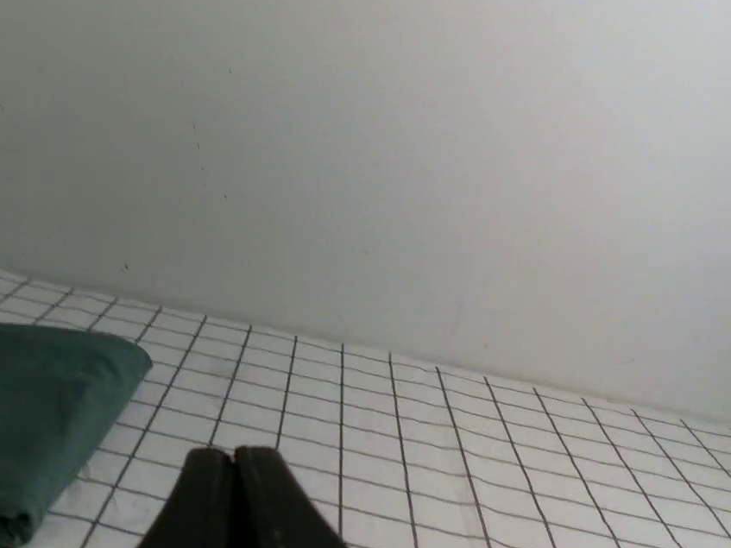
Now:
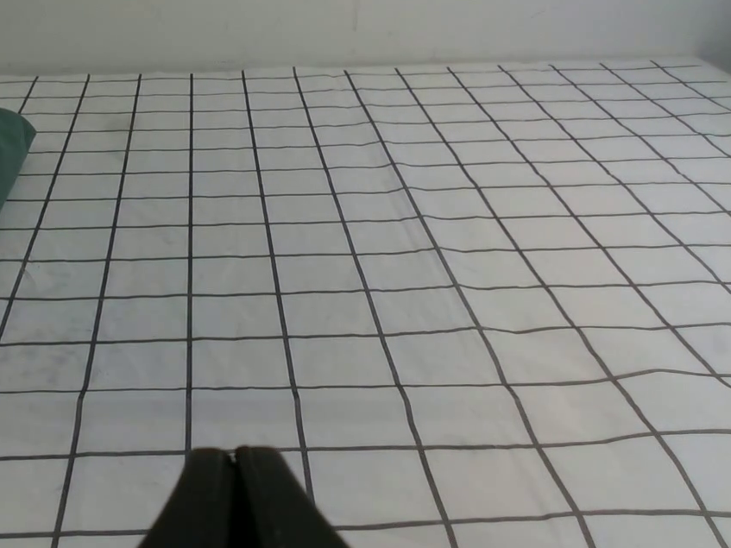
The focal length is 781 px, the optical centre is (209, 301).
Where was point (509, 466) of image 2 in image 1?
out of view
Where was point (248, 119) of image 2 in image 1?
[340, 393]
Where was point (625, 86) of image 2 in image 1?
[702, 450]
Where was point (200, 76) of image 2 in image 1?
[304, 340]
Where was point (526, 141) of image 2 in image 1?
[601, 484]
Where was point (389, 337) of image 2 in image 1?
out of view
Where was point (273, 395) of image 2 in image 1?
out of view
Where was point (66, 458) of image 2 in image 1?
out of view
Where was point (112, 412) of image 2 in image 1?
out of view
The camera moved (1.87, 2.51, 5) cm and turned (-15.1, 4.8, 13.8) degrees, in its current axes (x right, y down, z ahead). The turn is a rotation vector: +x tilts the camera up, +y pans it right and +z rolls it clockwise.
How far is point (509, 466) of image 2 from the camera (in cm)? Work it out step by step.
In image 1: out of view, so can't triangulate
Depth by eye ≈ 30.3 cm
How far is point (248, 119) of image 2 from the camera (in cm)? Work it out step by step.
In image 1: (340, 393)
Lens distortion: small
With the camera's turn undone = (340, 393) rotated by (15.1, -4.8, -13.8) degrees = (268, 162)
Disparity in y = 162 − 119 = 43 px
Pixels from centre = 162 − 301 = -139 px
Depth = (focal length × move down − pixels from centre × move ahead) / disparity = (781 × 2.51 − (-139) × 5) / 43 = (1960.31 − (-695)) / 43 = 2655.31 / 43 = 61.8 cm
